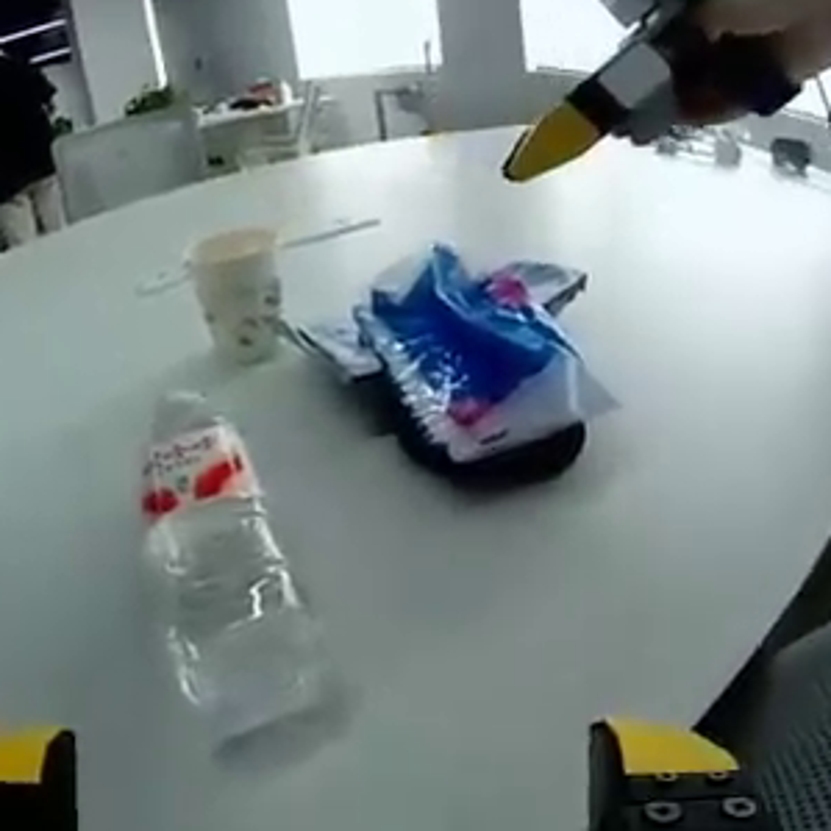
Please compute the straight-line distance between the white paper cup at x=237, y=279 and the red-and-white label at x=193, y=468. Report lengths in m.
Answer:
It comes to 0.18 metres.
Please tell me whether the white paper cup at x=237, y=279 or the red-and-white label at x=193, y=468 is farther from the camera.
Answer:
The white paper cup, it's more distant.
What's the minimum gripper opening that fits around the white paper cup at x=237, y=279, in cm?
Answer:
About 5 centimetres, judging by the image.
